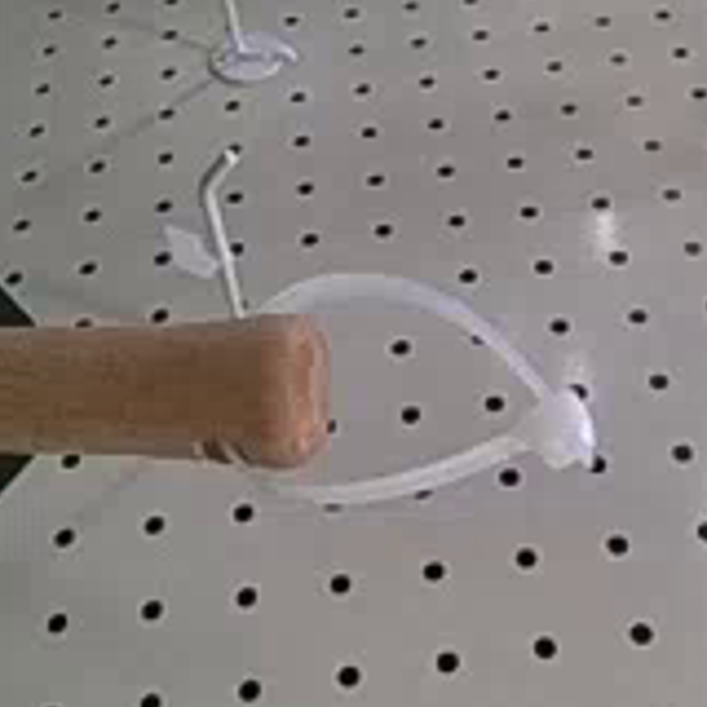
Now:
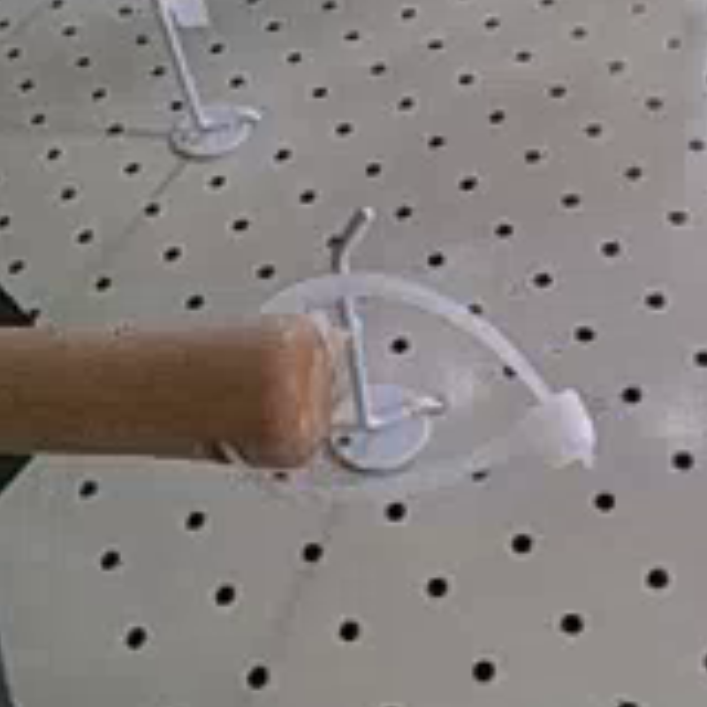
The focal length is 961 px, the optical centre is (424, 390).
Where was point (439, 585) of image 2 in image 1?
[248, 513]
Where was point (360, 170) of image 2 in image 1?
[357, 130]
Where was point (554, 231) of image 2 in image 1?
[501, 236]
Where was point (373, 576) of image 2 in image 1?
[196, 486]
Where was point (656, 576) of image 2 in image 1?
[435, 569]
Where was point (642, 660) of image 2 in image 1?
[386, 636]
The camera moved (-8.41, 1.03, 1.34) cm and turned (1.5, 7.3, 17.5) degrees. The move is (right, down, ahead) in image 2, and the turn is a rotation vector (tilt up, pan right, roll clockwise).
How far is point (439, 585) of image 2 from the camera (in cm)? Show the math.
Match in image 1: (248, 513)
Lens distortion: small
Corrected for the turn = (248, 513) rotated by (-1.5, -7.3, -17.5) degrees = (170, 610)
Parallax in x = 170 - 439 = -269 px
Pixels from centre = 170 - 424 = -254 px
Depth = (focal length * move right - pixels from centre * move ahead) / parallax = (961 * (-8.41) - (-254) * 1.34) / (-269) = (-8082.01 - (-340.36)) / (-269) = -7741.65 / (-269) = 28.8 cm
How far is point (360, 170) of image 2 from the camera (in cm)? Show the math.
Match in image 1: (357, 130)
Lens distortion: small
Corrected for the turn = (357, 130) rotated by (-1.5, -7.3, -17.5) degrees = (162, 202)
Parallax in x = 162 - 360 = -198 px
Pixels from centre = 162 - 424 = -262 px
Depth = (focal length * move right - pixels from centre * move ahead) / parallax = (961 * (-8.41) - (-262) * 1.34) / (-198) = (-8082.01 - (-351.08)) / (-198) = -7730.93 / (-198) = 39.0 cm
